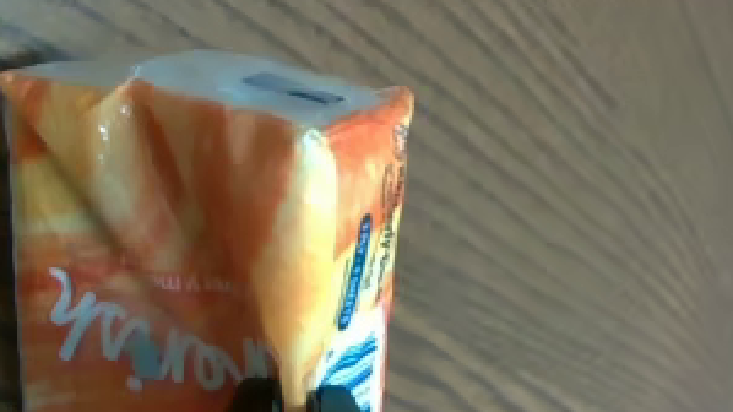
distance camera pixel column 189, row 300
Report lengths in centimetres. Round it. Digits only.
10
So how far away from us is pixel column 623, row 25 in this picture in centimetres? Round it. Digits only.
33
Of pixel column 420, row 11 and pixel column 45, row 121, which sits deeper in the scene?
pixel column 420, row 11
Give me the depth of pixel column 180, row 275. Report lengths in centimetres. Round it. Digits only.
10
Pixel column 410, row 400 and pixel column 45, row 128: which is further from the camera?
pixel column 410, row 400
